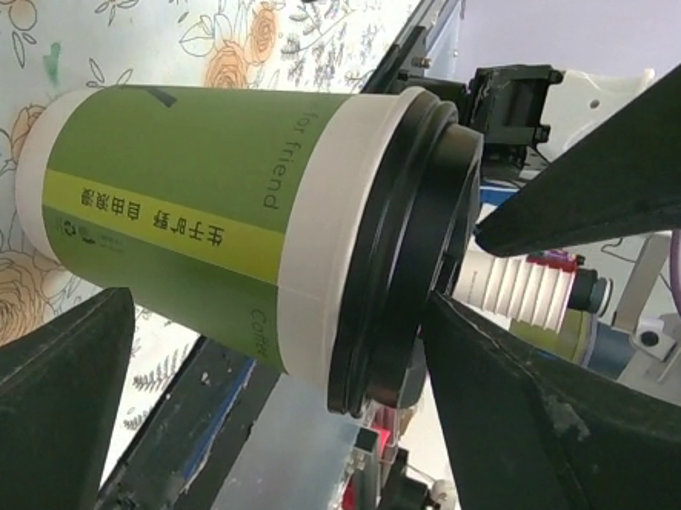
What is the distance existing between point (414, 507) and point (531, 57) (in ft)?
2.45

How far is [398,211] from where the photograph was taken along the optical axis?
12.9 cm

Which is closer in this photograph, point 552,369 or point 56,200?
point 552,369

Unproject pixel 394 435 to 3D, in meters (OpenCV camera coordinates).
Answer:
(0.085, 0.291, 0.997)

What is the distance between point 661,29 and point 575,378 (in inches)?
29.61

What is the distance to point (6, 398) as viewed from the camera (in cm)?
7.9

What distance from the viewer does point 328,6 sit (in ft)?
1.20

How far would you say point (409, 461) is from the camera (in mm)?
1147

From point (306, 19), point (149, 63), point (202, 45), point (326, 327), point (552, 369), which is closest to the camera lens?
point (552, 369)

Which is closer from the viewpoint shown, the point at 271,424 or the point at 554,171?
the point at 554,171

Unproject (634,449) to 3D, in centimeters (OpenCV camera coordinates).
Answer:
(3.0, 2.0, 6.5)

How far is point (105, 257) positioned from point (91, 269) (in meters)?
0.01

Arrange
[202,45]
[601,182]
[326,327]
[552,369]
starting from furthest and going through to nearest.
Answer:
[202,45] → [601,182] → [326,327] → [552,369]

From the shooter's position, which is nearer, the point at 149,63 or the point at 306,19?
the point at 149,63

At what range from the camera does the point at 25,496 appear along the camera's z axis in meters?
0.09

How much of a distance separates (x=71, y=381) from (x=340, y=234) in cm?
6.0

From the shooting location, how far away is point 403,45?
55.0 centimetres

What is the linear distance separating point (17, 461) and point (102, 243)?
0.09 meters

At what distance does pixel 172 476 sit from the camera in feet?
1.07

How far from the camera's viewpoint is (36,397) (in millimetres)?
88

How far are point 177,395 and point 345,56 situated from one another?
0.828 ft

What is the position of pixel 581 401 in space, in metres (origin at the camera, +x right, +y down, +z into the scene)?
(0.032, 0.019, 0.084)

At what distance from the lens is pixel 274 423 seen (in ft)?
1.54
